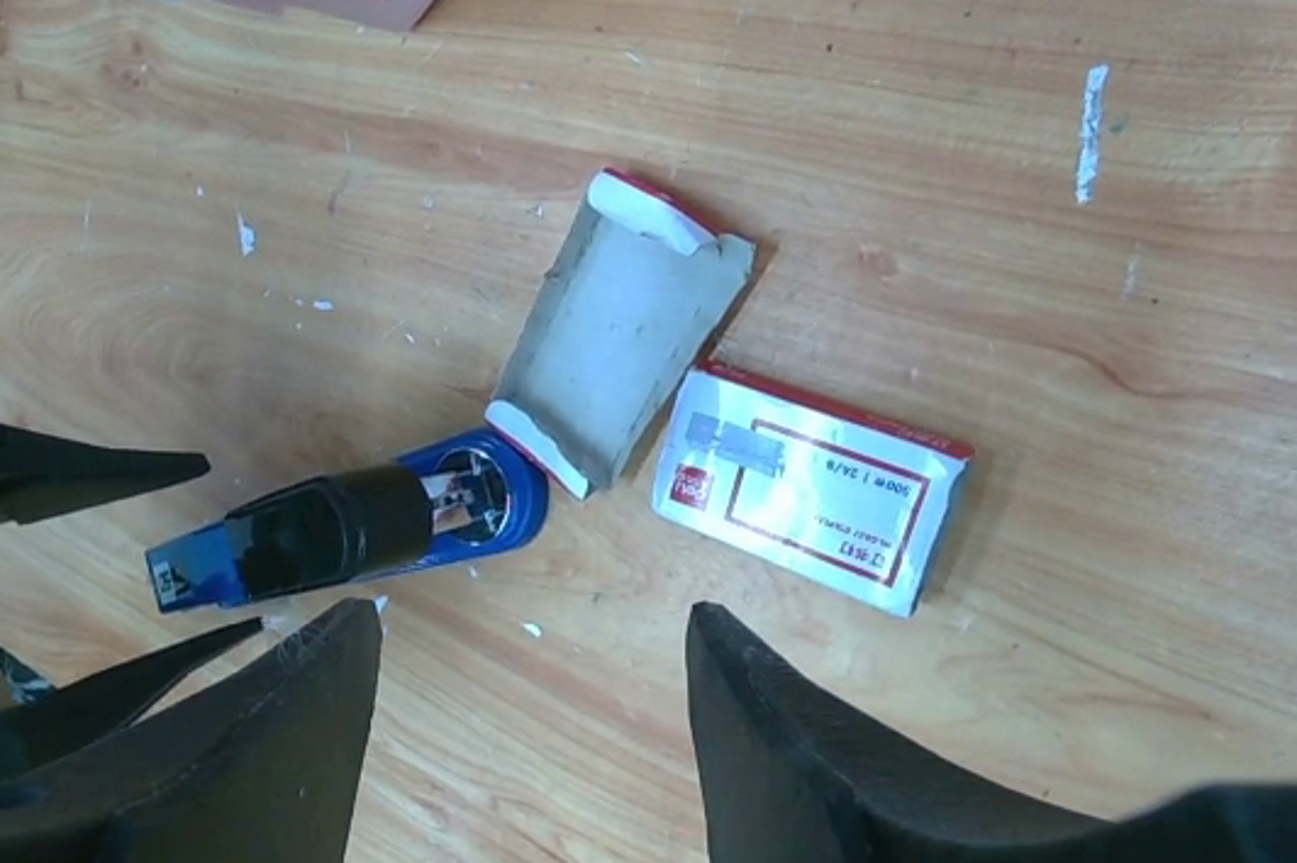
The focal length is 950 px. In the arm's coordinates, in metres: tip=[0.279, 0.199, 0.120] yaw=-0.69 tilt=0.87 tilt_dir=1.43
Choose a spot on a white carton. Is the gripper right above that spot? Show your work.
White carton: pixel (825, 488)
Going straight down, the gripper lands at: (752, 529)
Error right in the picture ≈ 0.017 m
Error up in the picture ≈ 0.012 m
Picture right, in the arm's axes = (cos(yaw), sin(yaw)) = (cos(-0.69), sin(-0.69)) = (0.771, -0.637)
Picture up, in the arm's axes = (-sin(yaw), cos(yaw)) = (0.637, 0.771)
Move = error right × picture right + error up × picture up = 0.017 × (0.771, -0.637) + 0.012 × (0.637, 0.771) = (0.021, -0.002) m
New position = tip + move = (0.279, 0.199) + (0.021, -0.002) = (0.300, 0.197) m
Length of the move = √(0.021² + (-0.002)²) = 0.021 m
Lined up (within 0.02 m)? 0.021 ≥ 0.02, so no
